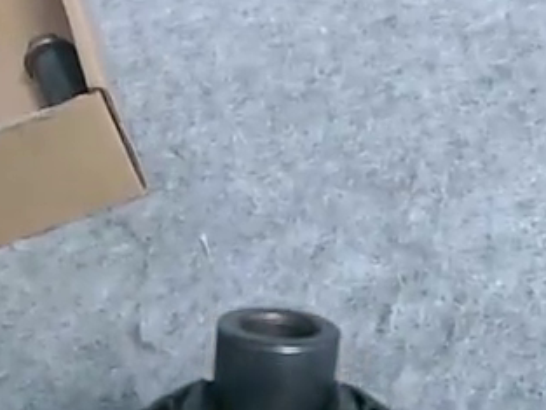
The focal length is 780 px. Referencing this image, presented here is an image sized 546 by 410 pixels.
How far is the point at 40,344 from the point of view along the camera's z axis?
242 mm

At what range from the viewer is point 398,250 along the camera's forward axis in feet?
0.797

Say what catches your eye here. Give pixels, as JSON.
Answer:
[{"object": "dark sleeve", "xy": [276, 349]}]

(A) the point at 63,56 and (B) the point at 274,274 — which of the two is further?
(A) the point at 63,56

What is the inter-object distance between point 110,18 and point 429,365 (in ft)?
0.667

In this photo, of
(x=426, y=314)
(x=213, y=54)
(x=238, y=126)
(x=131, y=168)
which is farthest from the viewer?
(x=213, y=54)

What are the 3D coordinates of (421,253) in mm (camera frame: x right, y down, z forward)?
(46, 15, 241)

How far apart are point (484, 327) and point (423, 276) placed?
0.024 meters

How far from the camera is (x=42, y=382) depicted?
0.765 ft

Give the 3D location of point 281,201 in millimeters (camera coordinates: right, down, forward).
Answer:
(3, -1, 262)

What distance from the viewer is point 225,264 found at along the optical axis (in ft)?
0.819

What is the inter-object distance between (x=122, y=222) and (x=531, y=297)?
5.28 inches

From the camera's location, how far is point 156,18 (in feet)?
1.090

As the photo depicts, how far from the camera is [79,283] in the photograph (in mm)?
254

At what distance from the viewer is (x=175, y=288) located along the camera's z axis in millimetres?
247

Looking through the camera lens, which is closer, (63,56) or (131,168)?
(131,168)

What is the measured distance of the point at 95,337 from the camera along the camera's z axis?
9.46 inches

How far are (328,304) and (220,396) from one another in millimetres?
120
